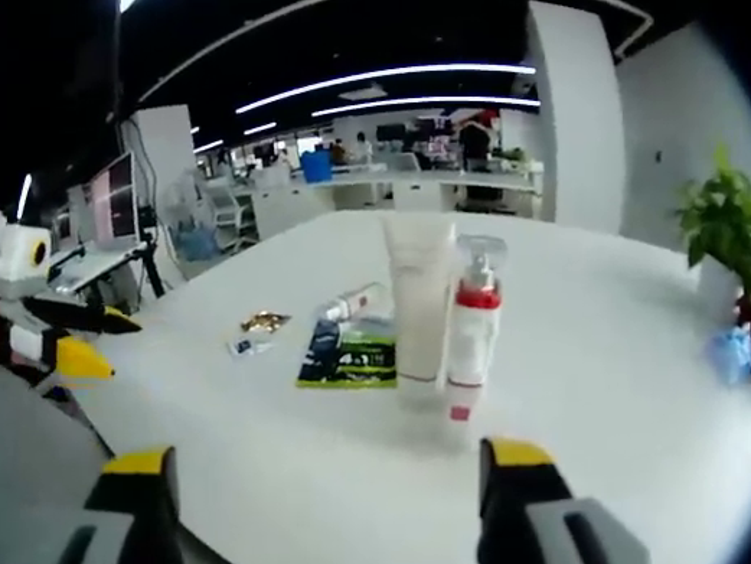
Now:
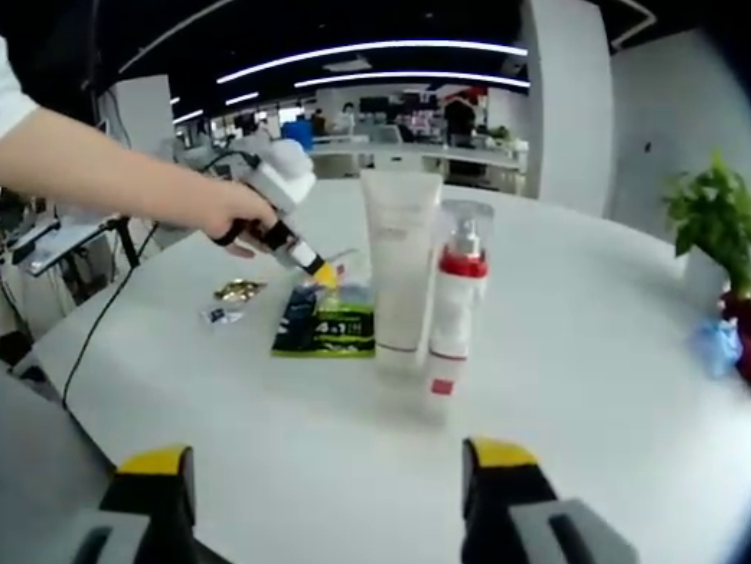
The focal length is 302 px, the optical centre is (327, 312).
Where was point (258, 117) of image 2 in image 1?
[277, 147]
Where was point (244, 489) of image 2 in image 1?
[270, 511]
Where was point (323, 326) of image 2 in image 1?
[347, 358]
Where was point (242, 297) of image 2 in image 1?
[268, 329]
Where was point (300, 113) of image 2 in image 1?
[318, 142]
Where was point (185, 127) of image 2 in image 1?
[205, 157]
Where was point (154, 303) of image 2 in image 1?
[181, 333]
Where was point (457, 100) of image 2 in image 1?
[471, 124]
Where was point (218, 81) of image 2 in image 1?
[237, 111]
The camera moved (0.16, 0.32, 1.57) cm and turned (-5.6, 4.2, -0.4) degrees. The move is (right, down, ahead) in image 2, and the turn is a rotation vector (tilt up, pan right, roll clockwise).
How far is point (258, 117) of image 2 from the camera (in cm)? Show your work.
Same point in image 1: (277, 147)
Lens distortion: too large to triangulate
Estimated depth ≈ 464.1 cm
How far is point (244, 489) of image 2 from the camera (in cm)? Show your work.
Same point in image 1: (270, 511)
Lens distortion: too large to triangulate
Estimated depth ≈ 19.9 cm
